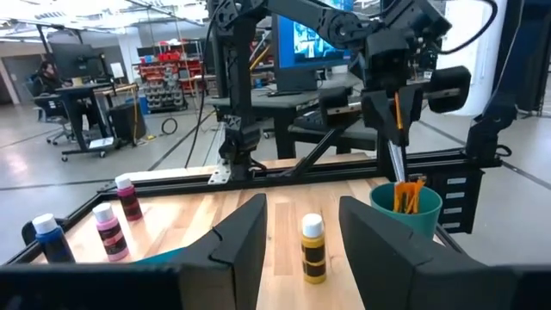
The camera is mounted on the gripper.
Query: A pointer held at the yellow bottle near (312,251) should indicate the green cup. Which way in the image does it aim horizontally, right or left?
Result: right
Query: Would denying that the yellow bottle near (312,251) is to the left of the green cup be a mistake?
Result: yes
